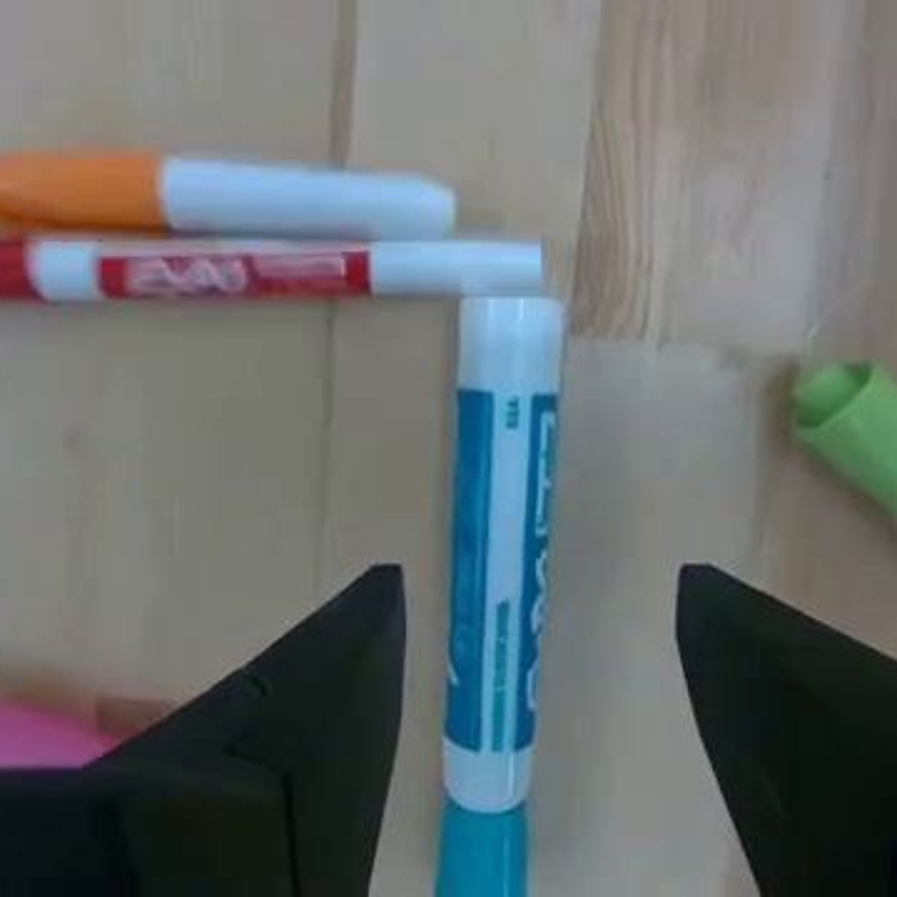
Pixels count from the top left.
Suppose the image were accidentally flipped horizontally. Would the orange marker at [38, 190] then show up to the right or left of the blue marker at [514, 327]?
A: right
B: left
A
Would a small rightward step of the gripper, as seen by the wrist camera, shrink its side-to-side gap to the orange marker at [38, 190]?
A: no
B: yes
A
